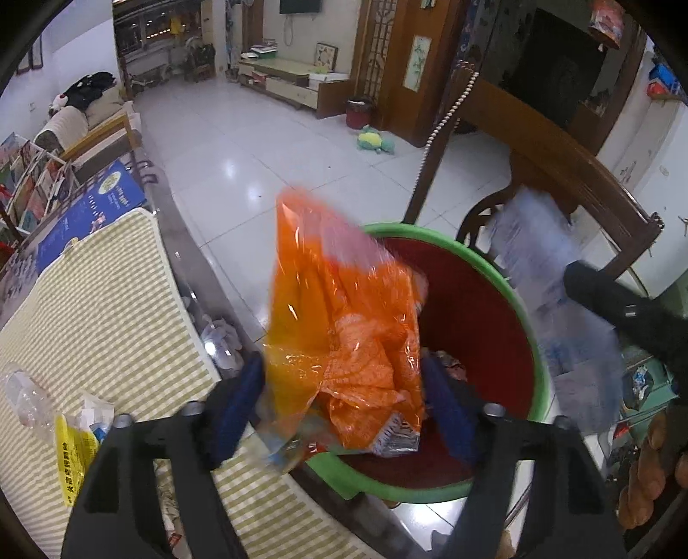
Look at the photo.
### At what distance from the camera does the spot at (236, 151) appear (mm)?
Approximately 1642 mm.

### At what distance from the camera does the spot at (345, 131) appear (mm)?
Approximately 1897 mm.

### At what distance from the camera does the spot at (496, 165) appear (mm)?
Approximately 1985 mm.

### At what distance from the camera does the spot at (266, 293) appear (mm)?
Approximately 1089 mm.

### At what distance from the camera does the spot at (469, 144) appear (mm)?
Approximately 2116 mm.

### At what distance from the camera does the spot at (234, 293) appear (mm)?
Approximately 1074 mm.

